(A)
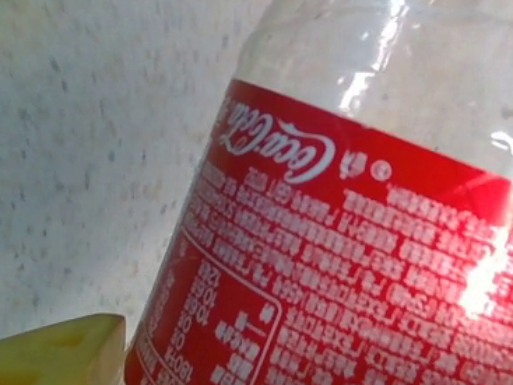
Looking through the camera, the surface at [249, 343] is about 6 centimetres away.
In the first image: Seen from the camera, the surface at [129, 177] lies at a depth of 24 centimetres.
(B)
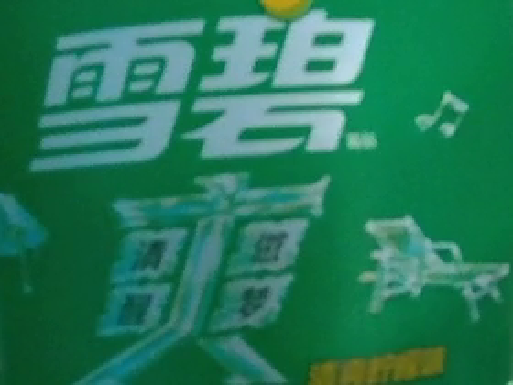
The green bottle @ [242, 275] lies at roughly 6 centimetres from the camera.
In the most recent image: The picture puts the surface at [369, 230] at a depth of 6 centimetres.
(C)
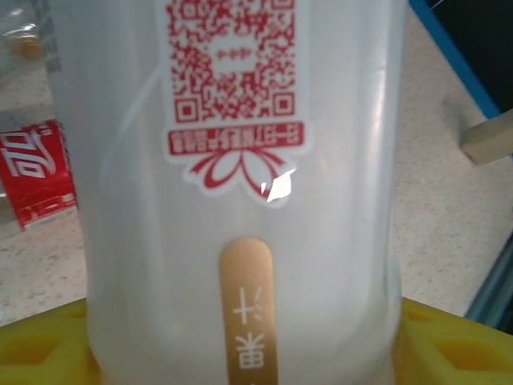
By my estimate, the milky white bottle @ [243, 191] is 4 centimetres from the camera.
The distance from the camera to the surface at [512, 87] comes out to 60 centimetres.
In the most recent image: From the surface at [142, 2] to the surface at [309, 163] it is 3 centimetres.
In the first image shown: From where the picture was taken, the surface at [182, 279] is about 7 centimetres away.
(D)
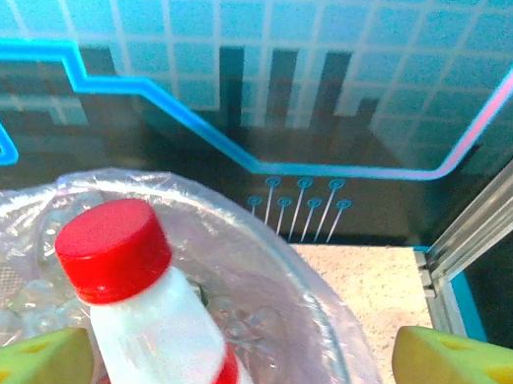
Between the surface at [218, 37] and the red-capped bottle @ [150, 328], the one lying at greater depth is the surface at [218, 37].
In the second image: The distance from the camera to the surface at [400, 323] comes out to 6 centimetres.
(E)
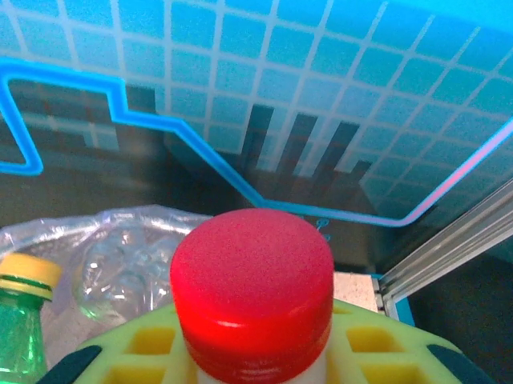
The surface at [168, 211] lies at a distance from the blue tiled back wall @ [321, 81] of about 17 centimetres.
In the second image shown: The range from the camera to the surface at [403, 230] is 6 centimetres.
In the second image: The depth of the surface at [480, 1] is 7 centimetres.
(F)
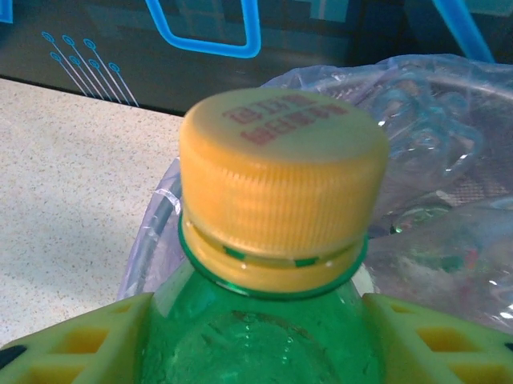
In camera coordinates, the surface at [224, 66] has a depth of 40 centimetres.
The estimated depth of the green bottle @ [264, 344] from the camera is 7 centimetres.
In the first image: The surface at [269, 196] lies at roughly 6 centimetres from the camera.
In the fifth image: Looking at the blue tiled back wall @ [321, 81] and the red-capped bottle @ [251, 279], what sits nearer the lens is the red-capped bottle.
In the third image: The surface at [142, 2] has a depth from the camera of 4 centimetres.
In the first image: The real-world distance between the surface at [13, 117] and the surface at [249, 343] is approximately 22 centimetres.
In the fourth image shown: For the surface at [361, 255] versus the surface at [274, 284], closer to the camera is the surface at [274, 284].
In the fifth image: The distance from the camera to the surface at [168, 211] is 21 centimetres.
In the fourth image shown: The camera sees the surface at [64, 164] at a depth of 41 centimetres.
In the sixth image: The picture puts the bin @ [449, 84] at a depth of 17 centimetres.
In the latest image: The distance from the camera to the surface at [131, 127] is 53 centimetres.
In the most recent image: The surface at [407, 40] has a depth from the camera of 30 centimetres.
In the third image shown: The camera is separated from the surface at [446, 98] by 55 centimetres.
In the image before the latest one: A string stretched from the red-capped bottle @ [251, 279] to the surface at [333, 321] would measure 3 centimetres.
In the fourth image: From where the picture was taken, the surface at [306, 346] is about 21 centimetres away.
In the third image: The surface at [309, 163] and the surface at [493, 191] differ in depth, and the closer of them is the surface at [309, 163].
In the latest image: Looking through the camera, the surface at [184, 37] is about 38 centimetres away.
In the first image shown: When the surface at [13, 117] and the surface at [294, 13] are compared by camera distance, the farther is the surface at [13, 117].
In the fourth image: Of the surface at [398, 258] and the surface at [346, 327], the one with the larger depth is the surface at [398, 258].
